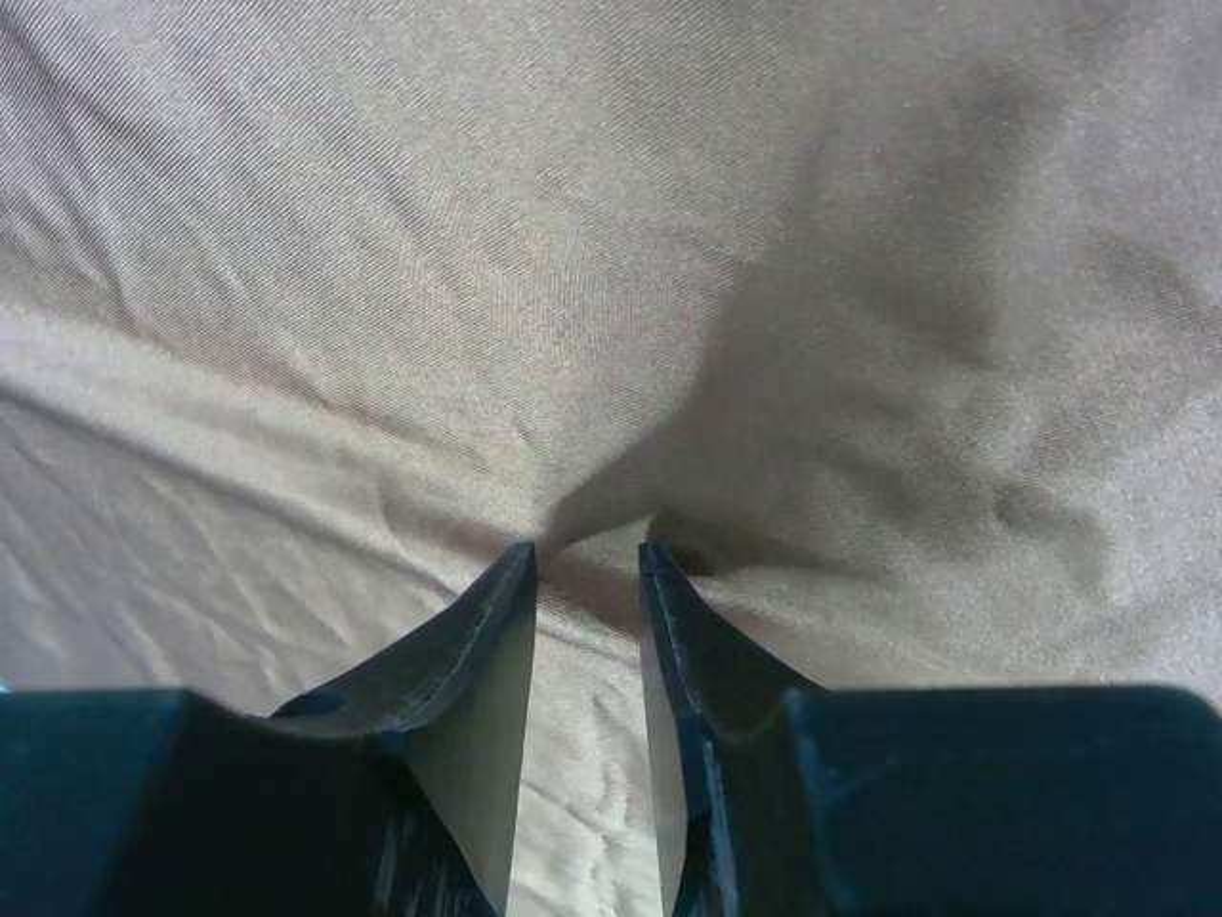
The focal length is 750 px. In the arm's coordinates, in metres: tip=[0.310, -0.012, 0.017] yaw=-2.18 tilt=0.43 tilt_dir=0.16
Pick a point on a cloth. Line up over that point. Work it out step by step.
Cloth: pixel (829, 295)
Where the gripper would land: (594, 545)
Gap right in the image ≈ 0.039 m
Gap up in the image ≈ 0.058 m
Image right, in the arm's axes = (cos(yaw), sin(yaw)) = (cos(-2.18), sin(-2.18)) = (-0.572, -0.820)
Image up, in the arm's axes = (-sin(yaw), cos(yaw)) = (0.820, -0.572)
Move = gap right × image right + gap up × image up = 0.039 × (-0.572, -0.820) + 0.058 × (0.820, -0.572) = (0.025, -0.065) m
New position = tip + move = (0.310, -0.012) + (0.025, -0.065) = (0.335, -0.077) m
Distance to move = √(0.025² + (-0.065)²) = 0.070 m
Lined up before the move (within 0.02 m)? 0.070 ≥ 0.02, so no
